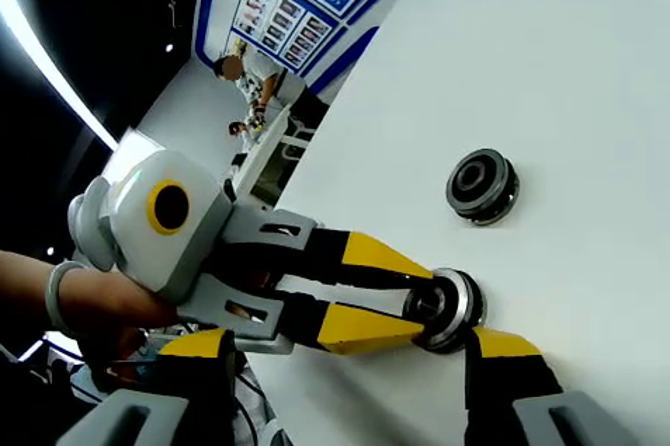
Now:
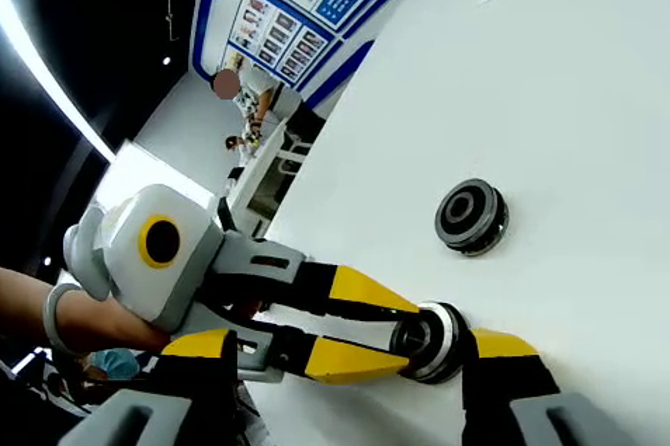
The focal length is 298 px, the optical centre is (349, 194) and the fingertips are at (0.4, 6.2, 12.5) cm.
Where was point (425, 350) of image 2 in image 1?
[439, 317]
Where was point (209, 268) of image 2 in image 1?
[218, 237]
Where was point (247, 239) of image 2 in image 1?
[257, 208]
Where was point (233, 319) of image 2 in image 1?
[242, 288]
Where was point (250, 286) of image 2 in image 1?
[260, 256]
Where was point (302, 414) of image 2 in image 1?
[310, 391]
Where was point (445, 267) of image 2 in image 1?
[456, 234]
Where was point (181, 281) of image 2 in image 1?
[190, 248]
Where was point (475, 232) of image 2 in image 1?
[486, 199]
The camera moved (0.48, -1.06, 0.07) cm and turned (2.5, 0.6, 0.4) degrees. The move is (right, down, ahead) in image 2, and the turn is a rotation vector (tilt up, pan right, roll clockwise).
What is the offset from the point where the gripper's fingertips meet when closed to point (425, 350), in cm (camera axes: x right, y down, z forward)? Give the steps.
In image 1: (439, 317)
Lens distortion: too large to triangulate
Depth ≈ 12.1 cm
Right of the camera ≈ 3.5 cm
Down from the camera ≈ 7.2 cm
Offset = (right, down, depth) − fingertips = (3.5, 7.2, 12.1) − (0.4, 6.2, 12.5) = (3.1, 1.0, -0.4) cm
Would closing now pinch that exact spot? maybe
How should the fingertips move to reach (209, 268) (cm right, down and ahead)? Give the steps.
In image 1: (218, 237)
Lens distortion: too large to triangulate
Depth ≈ 16.0 cm
Right of the camera ≈ -8.3 cm
Down from the camera ≈ 4.4 cm
Offset = (right, down, depth) − fingertips = (-8.3, 4.4, 16.0) − (0.4, 6.2, 12.5) = (-8.7, -1.8, 3.5) cm
Would closing now pinch that exact spot? no
